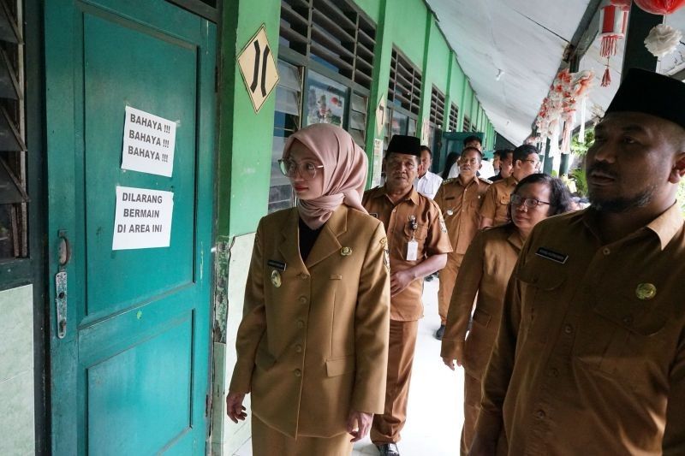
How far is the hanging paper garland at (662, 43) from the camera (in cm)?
202.0
